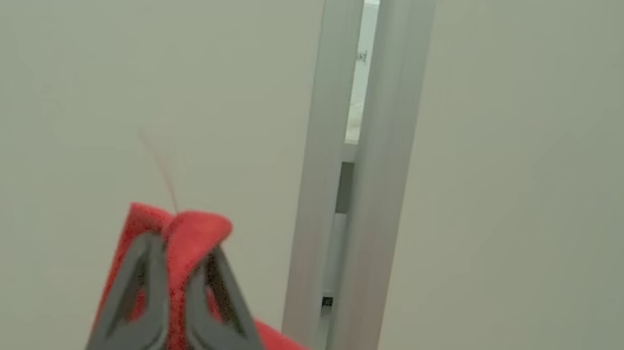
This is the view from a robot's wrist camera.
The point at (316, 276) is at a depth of 17.7 inches.
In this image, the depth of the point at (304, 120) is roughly 17.1 inches.
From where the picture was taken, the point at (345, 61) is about 17.3 inches away.
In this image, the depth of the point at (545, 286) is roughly 20.5 inches.
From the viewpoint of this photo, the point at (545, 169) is 20.0 inches away.
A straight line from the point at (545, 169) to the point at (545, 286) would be 3.8 inches long.
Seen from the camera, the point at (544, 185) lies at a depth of 20.0 inches.
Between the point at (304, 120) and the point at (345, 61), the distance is 2.0 inches.
